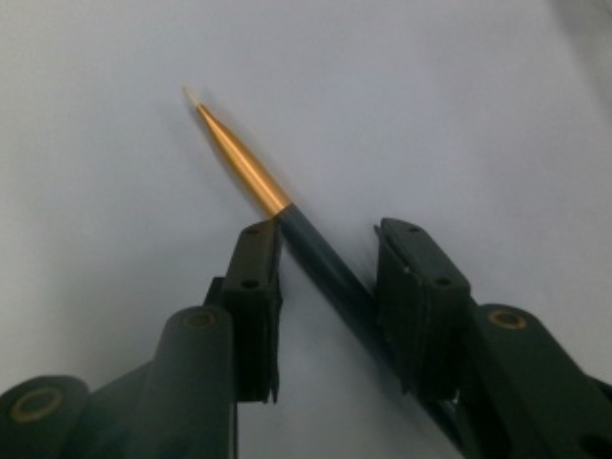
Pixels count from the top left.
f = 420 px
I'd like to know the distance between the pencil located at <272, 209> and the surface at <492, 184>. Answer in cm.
Looks like 6.1 cm.
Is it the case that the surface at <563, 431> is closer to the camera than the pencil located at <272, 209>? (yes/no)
yes
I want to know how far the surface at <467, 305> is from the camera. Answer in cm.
Approximately 7.1 cm.
